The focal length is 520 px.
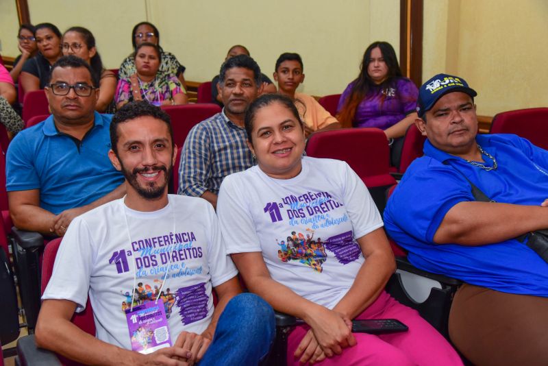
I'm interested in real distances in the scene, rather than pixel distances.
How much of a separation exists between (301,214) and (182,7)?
4.71 metres

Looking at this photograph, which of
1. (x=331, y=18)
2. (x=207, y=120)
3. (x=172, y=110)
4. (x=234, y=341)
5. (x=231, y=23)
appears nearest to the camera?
(x=234, y=341)

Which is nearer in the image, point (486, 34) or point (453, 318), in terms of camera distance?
point (453, 318)

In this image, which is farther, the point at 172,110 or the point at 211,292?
the point at 172,110

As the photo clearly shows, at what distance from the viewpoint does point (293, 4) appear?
4.82m

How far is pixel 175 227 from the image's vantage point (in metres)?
1.47

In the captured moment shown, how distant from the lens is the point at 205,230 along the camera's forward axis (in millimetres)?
1521

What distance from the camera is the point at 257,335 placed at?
119 centimetres

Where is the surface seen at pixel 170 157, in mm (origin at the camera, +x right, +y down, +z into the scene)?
(-301, -75, 1528)

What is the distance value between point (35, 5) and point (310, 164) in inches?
234

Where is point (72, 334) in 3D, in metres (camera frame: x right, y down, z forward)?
(-0.47, 0.36, 1.23)

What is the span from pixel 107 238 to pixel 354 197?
0.75m

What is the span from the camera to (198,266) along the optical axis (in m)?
1.46

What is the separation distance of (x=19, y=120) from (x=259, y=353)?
2.53 metres

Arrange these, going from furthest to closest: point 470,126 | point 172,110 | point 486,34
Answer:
1. point 486,34
2. point 172,110
3. point 470,126

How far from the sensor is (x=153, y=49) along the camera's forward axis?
3.77 m

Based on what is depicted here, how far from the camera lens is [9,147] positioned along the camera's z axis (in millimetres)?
1996

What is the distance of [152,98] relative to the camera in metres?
3.83

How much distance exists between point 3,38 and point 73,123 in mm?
5852

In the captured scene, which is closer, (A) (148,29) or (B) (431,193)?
(B) (431,193)

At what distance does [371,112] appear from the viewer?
3.60 meters

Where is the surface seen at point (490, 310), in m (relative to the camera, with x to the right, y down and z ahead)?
(0.63, 0.37, 1.52)

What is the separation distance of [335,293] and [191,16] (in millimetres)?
4753
